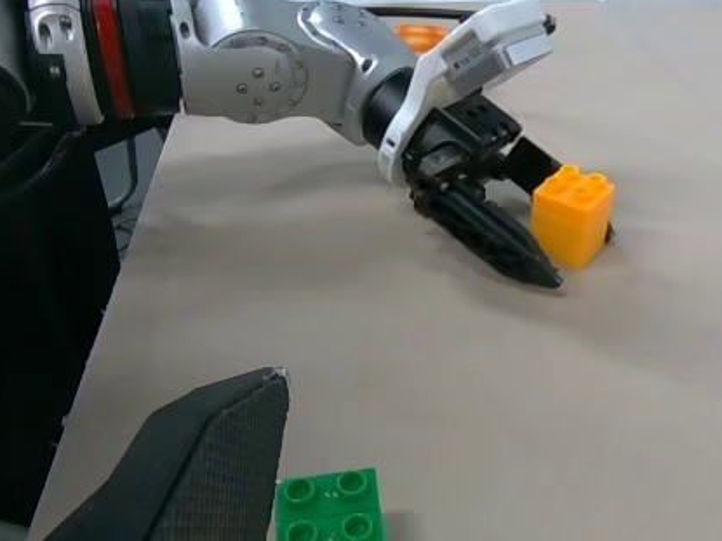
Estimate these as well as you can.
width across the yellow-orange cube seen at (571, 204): 3.9cm.
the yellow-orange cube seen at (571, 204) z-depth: 33.7cm.
